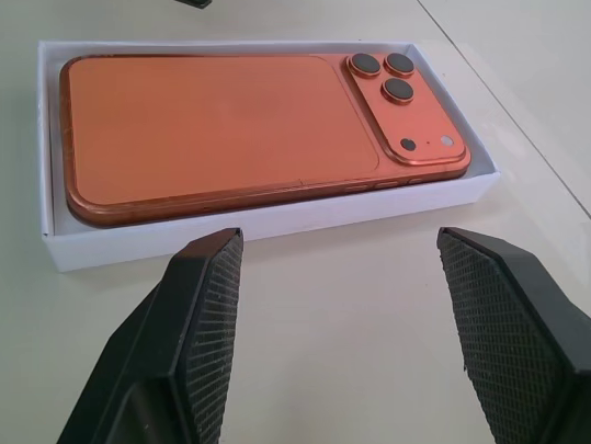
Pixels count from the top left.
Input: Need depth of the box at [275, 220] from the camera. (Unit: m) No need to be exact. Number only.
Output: 0.17
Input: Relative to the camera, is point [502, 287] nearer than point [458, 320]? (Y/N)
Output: Y.
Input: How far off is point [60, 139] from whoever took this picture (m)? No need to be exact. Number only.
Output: 0.16
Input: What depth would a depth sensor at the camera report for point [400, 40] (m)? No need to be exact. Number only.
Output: 0.29
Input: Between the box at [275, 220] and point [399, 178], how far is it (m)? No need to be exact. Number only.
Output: 0.06
